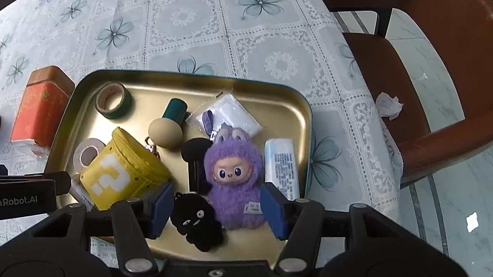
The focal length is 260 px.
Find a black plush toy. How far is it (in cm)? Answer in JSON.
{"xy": [197, 220], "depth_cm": 23.0}
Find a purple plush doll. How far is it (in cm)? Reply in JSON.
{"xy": [235, 175], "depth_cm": 23.1}
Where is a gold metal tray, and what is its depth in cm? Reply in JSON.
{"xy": [298, 109], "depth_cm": 28.9}
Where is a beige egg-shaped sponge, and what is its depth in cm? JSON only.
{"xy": [164, 131], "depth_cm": 27.5}
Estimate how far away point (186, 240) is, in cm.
25.4
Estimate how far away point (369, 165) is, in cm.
25.8
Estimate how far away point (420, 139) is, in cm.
33.5
